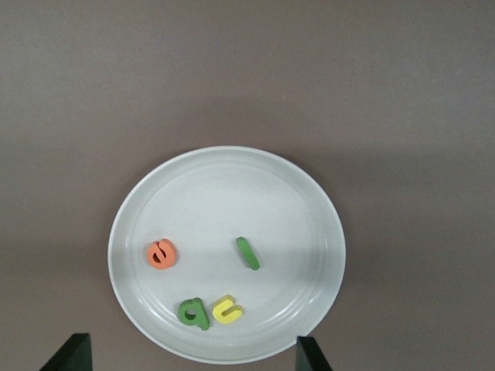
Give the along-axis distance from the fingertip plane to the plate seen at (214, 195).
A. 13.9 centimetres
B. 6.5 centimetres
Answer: A
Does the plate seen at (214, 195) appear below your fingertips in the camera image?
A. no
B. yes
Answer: A
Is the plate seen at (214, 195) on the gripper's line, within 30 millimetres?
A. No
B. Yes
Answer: A
